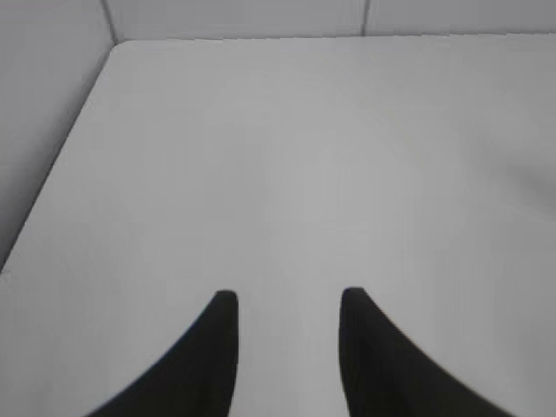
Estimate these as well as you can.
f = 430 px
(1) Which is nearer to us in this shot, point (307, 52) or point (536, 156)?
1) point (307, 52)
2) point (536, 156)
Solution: 2) point (536, 156)
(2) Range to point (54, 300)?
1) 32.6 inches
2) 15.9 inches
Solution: 2) 15.9 inches
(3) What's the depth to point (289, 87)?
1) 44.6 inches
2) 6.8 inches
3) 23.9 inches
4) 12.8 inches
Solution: 3) 23.9 inches
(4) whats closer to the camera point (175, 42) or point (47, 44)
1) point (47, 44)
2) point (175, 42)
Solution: 1) point (47, 44)
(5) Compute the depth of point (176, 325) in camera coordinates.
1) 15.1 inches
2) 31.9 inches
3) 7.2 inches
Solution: 1) 15.1 inches
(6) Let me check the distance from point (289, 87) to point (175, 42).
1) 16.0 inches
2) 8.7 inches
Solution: 2) 8.7 inches
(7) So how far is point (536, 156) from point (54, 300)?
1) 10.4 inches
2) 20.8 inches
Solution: 2) 20.8 inches
